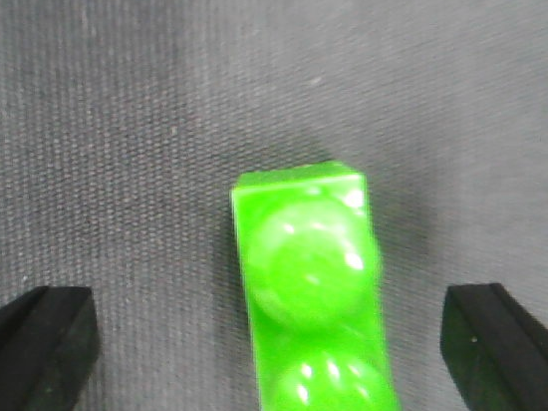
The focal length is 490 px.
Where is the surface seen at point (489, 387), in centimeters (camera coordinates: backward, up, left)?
(-8.8, -3.1, -3.7)

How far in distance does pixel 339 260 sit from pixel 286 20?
0.245ft

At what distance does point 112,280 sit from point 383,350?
0.08m

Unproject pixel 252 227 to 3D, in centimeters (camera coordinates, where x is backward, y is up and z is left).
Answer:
(-11.6, -0.5, 0.5)

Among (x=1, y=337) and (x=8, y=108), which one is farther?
(x=8, y=108)

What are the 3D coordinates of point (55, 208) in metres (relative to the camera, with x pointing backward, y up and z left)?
(-0.149, -0.001, 0.066)

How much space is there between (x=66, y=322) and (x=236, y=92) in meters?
0.08

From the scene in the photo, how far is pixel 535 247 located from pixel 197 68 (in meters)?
0.12

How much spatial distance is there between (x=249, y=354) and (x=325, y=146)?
0.07 meters

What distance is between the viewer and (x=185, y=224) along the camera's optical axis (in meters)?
0.15

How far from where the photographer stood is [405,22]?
14.2 cm

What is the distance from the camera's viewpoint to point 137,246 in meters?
0.15

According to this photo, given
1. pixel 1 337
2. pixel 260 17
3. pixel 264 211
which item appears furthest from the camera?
pixel 260 17

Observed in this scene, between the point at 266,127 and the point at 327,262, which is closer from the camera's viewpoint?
the point at 327,262

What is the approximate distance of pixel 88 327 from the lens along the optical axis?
4.19 inches

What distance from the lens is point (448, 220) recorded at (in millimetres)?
151

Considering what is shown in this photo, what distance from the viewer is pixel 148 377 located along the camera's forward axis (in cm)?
15.2

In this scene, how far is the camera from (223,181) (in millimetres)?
147

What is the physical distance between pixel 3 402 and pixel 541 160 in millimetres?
147

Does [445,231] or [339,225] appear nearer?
[339,225]

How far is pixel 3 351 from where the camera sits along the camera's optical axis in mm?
89

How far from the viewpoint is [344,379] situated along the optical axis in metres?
0.11

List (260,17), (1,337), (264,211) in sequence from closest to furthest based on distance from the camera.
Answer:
(1,337) → (264,211) → (260,17)
